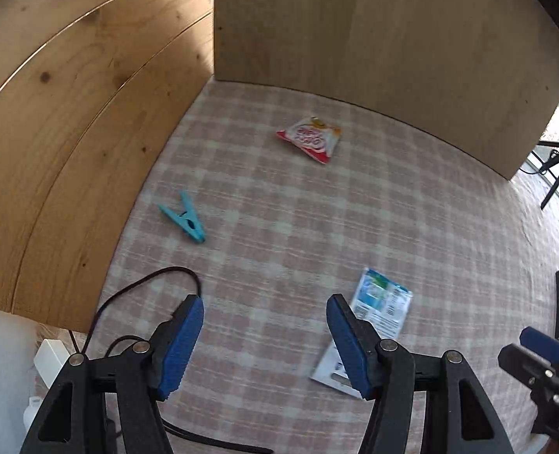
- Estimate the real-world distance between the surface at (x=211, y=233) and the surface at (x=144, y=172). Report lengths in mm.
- 96 mm
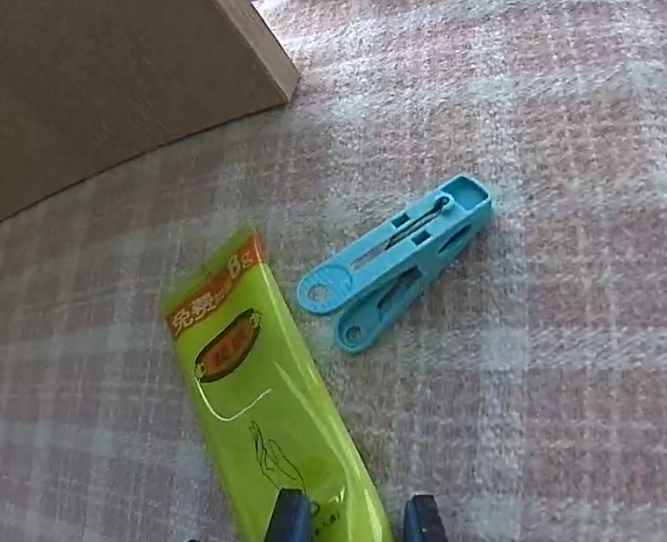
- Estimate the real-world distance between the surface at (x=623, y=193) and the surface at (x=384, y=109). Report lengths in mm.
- 81 mm
